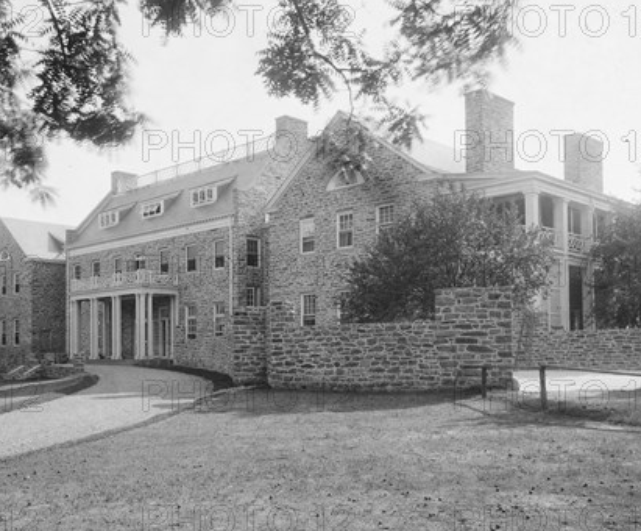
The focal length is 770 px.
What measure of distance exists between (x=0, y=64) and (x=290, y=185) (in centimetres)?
2623

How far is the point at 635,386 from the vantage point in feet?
56.1

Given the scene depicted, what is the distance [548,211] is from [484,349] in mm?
15640

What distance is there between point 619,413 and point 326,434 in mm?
4442

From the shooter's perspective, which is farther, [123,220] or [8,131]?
[123,220]

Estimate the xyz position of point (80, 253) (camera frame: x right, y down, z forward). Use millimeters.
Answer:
(-13840, -672, 44060)

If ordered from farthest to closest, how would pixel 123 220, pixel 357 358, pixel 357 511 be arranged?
pixel 123 220
pixel 357 358
pixel 357 511

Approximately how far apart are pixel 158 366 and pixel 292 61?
96.8ft

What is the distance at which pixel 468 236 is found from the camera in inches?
790

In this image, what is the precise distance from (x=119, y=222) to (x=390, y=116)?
129 ft

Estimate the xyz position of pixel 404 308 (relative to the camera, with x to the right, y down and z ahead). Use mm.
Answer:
(2129, 1088, 19662)

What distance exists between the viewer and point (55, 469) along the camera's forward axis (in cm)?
980

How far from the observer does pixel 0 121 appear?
593cm

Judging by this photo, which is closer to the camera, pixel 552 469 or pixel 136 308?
pixel 552 469

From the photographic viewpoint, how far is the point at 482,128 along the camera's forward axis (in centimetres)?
2707

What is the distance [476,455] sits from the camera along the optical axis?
29.7 ft

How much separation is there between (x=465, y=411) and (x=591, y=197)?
58.5ft

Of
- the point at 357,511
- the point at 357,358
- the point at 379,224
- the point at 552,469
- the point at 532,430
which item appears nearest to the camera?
the point at 357,511

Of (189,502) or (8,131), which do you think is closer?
(8,131)

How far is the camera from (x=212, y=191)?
122 ft

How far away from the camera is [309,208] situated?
30.9 metres

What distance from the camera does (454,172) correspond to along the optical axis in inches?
1102

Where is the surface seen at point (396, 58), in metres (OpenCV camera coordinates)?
(0.54, -1.47, 5.52)
